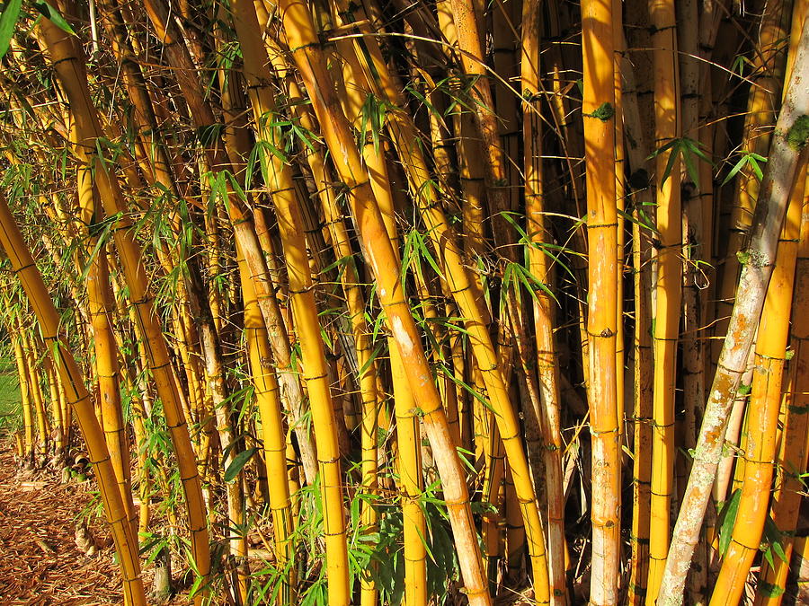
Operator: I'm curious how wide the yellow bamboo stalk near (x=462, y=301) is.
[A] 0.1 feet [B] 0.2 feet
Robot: [B] 0.2 feet
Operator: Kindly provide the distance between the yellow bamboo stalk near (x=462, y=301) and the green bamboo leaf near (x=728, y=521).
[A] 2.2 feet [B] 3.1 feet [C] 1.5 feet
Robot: [B] 3.1 feet
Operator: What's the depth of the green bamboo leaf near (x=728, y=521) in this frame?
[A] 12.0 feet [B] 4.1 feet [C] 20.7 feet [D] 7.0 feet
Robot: [D] 7.0 feet
